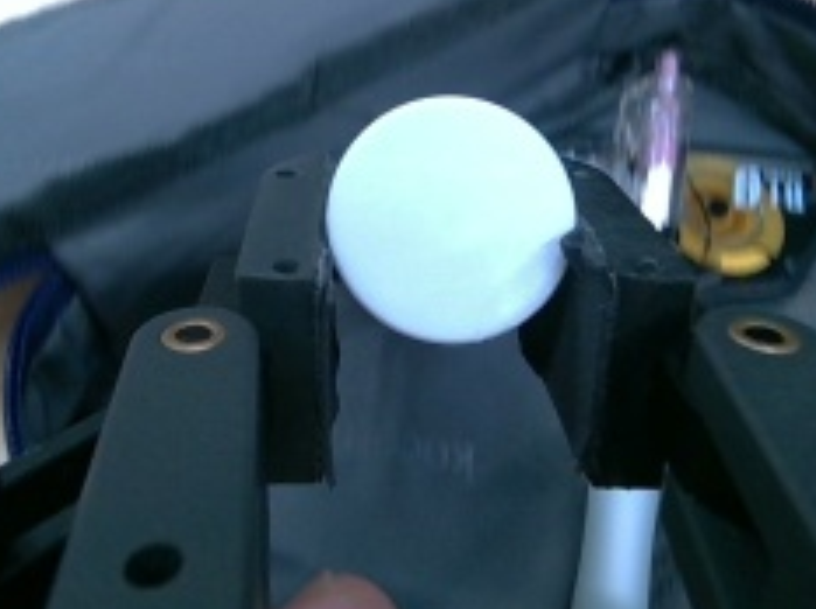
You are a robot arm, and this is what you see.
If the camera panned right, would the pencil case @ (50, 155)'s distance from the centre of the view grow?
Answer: Yes
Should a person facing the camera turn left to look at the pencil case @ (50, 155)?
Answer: No
